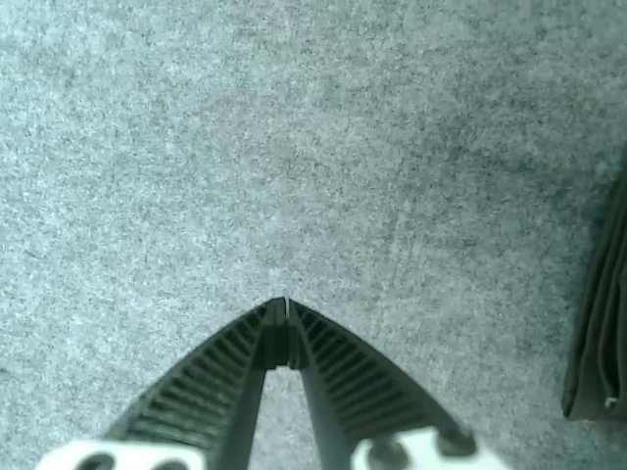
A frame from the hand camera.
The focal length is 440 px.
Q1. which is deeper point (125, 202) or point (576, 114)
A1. Point (125, 202).

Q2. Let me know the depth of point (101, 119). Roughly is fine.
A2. 27 cm.

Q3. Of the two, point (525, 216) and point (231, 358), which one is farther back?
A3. Point (525, 216).

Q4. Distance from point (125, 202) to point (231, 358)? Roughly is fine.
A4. 20 cm.

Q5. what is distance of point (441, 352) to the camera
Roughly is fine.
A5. 25 cm.

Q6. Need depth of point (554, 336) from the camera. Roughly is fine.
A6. 24 cm.

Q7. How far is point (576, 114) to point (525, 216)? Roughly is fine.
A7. 6 cm.

